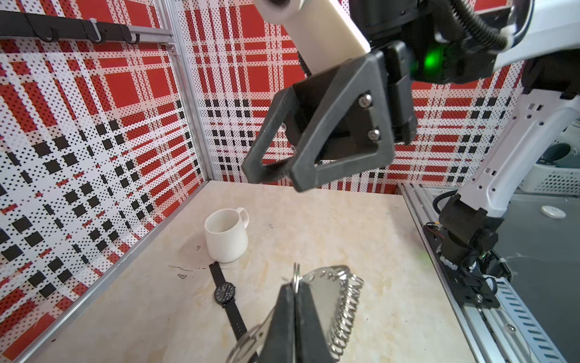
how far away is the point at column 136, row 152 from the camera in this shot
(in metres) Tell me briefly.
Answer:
The point at column 136, row 152 has a depth from the camera of 0.555 m.
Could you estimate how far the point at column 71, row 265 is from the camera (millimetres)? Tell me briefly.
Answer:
The point at column 71, row 265 is at a depth of 441 mm.
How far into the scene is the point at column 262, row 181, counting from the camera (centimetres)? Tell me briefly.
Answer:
From the lens, the point at column 262, row 181 is about 14.4 cm away.
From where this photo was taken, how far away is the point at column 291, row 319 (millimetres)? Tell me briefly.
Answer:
The point at column 291, row 319 lies at roughly 72 mm from the camera.
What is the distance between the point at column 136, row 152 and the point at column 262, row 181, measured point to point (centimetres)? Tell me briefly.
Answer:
The point at column 136, row 152 and the point at column 262, row 181 are 58.3 cm apart.
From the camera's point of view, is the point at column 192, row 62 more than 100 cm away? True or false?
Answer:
false
